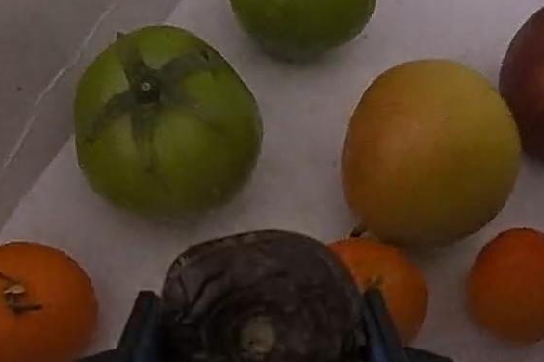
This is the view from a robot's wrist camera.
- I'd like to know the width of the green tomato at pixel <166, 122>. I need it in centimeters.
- Approx. 6.1 centimeters.
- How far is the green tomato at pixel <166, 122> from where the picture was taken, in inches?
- Approx. 6.7 inches.
